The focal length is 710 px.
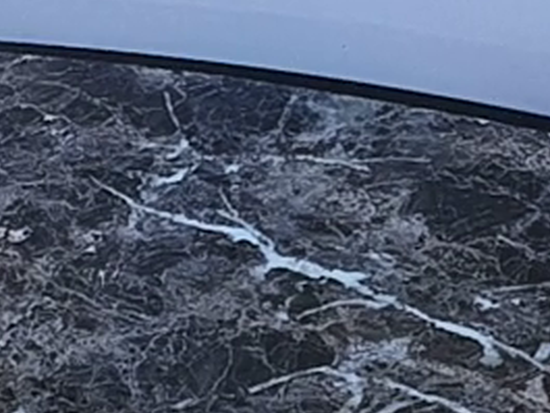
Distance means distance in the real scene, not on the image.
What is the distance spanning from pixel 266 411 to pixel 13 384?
0.143 meters

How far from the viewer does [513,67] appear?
45.3 centimetres

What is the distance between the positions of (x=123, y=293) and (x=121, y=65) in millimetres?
218

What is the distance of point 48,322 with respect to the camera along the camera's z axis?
0.391 m

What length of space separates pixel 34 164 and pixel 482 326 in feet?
1.042

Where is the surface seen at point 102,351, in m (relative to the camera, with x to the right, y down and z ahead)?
(-0.094, 0.076, 0.373)

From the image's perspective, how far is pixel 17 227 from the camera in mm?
443

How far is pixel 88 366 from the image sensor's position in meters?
0.368

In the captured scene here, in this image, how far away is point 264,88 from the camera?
49.9cm

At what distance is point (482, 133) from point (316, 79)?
0.425 feet

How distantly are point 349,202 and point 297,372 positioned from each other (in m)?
0.114

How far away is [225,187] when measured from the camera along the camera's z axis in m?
0.440

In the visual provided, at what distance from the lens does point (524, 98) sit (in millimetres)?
466

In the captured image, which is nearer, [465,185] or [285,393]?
[285,393]

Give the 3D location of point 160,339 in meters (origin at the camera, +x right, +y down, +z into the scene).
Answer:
(-0.062, 0.070, 0.373)

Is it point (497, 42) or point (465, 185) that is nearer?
point (465, 185)

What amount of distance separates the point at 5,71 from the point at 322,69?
0.265 m

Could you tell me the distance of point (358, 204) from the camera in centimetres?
41.7

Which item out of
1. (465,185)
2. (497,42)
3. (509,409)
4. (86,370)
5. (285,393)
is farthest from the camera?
(497,42)

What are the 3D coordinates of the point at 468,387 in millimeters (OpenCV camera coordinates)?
(93, 88, 330)

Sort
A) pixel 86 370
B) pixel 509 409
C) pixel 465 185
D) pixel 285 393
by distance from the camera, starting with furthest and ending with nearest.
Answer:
pixel 465 185
pixel 86 370
pixel 285 393
pixel 509 409

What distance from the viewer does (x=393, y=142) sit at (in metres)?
0.446
